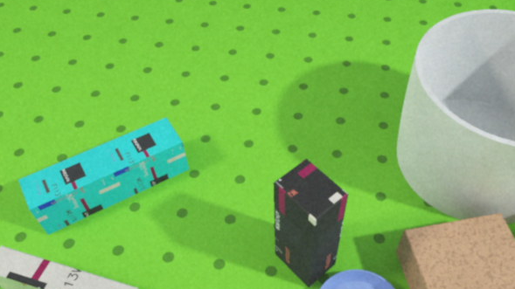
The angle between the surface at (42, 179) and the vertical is 90°.
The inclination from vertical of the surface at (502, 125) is 90°.
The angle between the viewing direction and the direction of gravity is 39°.
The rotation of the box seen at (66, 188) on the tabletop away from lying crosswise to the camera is 30°.
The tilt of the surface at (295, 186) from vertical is 90°.
